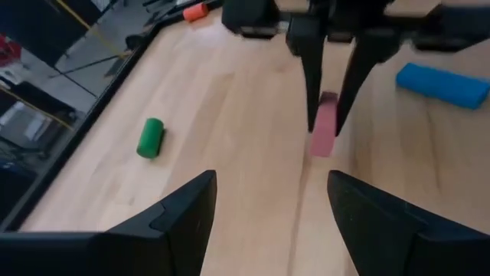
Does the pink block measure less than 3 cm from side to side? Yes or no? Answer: yes
